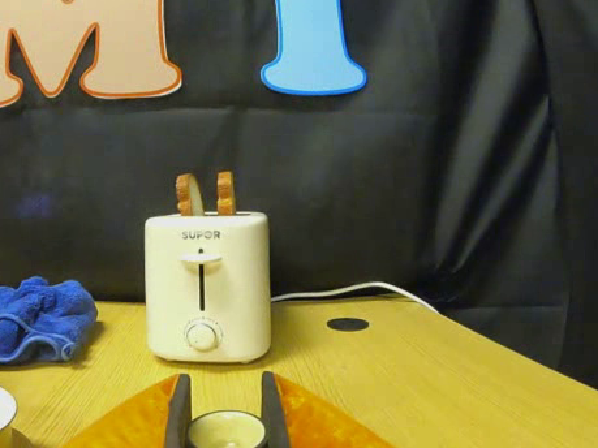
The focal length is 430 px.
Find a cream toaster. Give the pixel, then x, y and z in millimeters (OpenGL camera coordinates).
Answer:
(203,284), at (-92, -68, -401)

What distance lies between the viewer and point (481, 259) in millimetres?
675

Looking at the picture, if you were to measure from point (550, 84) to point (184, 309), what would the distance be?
2.270ft

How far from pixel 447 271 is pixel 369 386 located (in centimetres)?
37.9

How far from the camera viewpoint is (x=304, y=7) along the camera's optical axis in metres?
0.61

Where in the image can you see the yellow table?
[503,422]

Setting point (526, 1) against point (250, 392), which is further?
point (526, 1)

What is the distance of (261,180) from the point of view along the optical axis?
2.094 feet

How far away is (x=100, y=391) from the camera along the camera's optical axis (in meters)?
0.33

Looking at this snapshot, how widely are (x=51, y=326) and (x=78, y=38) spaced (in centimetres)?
49.9

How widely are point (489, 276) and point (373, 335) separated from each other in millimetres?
298

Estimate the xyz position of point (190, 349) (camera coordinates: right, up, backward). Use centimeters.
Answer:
(-10.7, -14.9, -40.5)

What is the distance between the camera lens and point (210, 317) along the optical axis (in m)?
0.40

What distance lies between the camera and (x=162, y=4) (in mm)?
565

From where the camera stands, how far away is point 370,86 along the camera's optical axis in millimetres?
633

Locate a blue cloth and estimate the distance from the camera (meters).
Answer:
[1,317], 0.358 meters

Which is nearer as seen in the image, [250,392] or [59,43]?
[250,392]

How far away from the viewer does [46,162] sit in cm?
56.8

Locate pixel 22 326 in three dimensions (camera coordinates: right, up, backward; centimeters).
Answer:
(-28.6, -13.1, -36.4)
